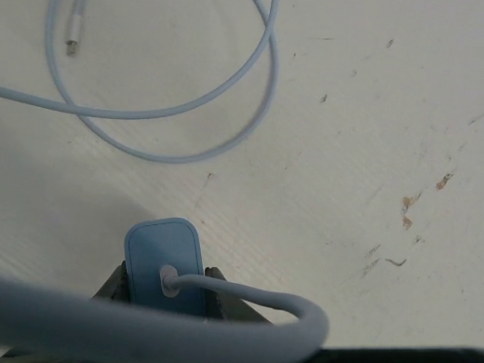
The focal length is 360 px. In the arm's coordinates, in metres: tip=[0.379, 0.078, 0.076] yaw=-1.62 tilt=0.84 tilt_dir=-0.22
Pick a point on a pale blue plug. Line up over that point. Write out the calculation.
Pale blue plug: pixel (161, 256)
Spot straight below the gripper: (173, 272)
Error right in the picture: about -0.007 m
Error up in the picture: about 0.009 m
Picture right, in the arm's axes = (cos(yaw), sin(yaw)) = (cos(-1.62), sin(-1.62)) = (-0.049, -0.999)
Picture up, in the arm's axes = (-sin(yaw), cos(yaw)) = (0.999, -0.049)
Move = error right * picture right + error up * picture up = -0.007 * (-0.049, -0.999) + 0.009 * (0.999, -0.049) = (0.009, 0.007) m
Goal = tip + move = (0.379, 0.078) + (0.009, 0.007) = (0.388, 0.085) m
Length of the move = sqrt(0.009^2 + 0.007^2) = 0.011 m
Already lined up (within 0.02 m)? 0.011 < 0.02, so yes
